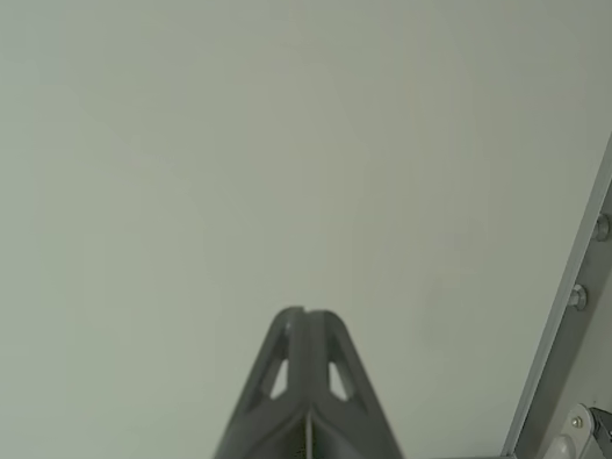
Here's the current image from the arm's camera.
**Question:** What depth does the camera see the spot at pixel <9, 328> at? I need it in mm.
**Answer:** ~698 mm

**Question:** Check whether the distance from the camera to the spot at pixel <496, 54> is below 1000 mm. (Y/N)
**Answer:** Y

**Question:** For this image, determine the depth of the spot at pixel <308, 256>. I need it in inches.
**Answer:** ~27.7 in

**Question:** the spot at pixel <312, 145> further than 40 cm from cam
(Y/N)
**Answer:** Y

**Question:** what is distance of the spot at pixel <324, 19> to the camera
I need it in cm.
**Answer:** ~58.0 cm

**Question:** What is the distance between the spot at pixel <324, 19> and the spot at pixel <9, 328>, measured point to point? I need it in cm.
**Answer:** ~52.6 cm

